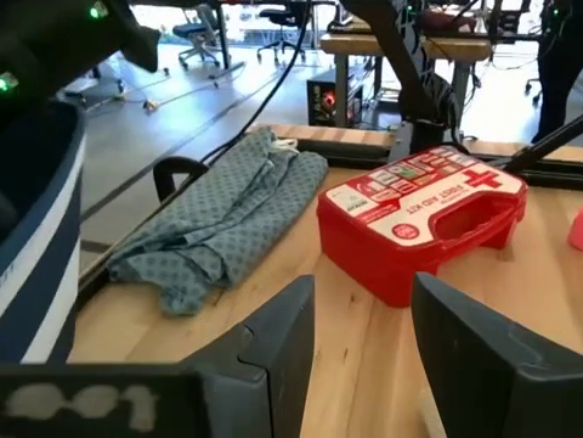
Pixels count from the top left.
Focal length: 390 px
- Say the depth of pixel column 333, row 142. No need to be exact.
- 76 centimeters
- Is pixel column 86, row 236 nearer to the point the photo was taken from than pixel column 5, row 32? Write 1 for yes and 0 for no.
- 0
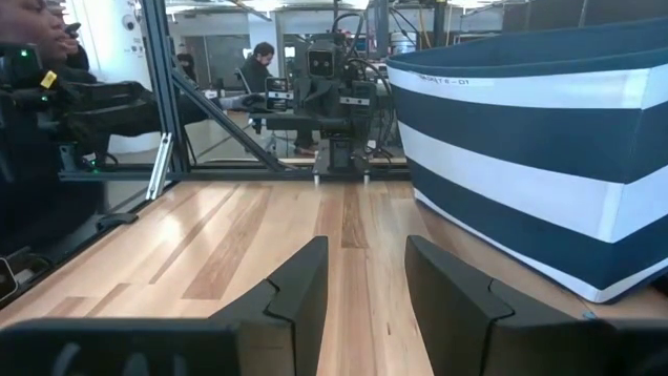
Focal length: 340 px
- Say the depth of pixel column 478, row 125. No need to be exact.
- 38 centimeters
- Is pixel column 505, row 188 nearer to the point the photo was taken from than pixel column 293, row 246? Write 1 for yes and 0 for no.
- 1
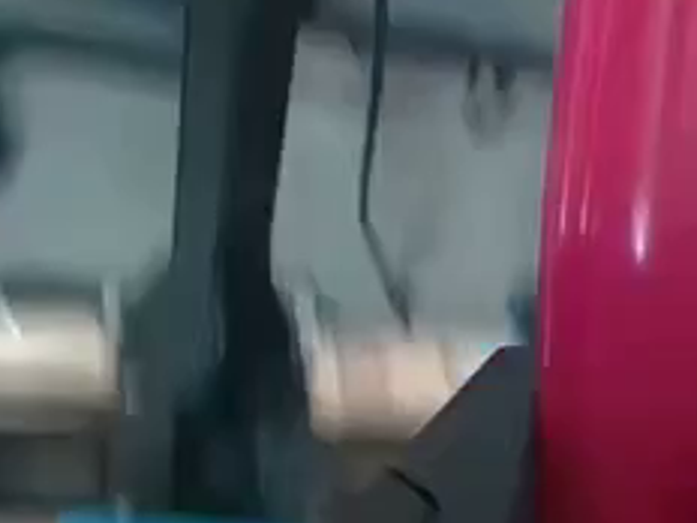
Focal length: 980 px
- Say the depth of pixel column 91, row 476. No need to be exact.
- 64 centimeters
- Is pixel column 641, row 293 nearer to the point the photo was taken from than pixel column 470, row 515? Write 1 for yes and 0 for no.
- 0
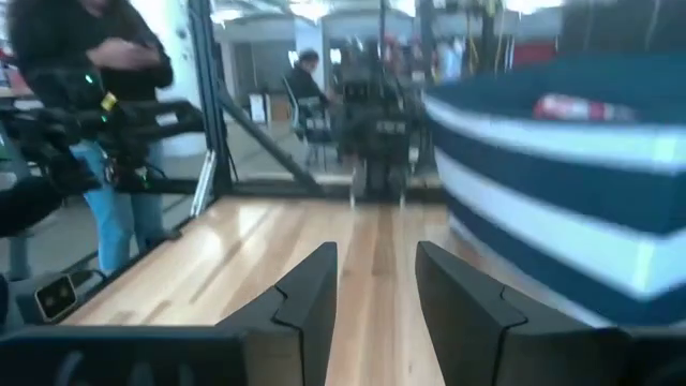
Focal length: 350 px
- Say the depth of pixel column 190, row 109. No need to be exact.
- 93 centimeters
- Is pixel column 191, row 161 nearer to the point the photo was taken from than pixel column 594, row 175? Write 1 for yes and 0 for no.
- 0
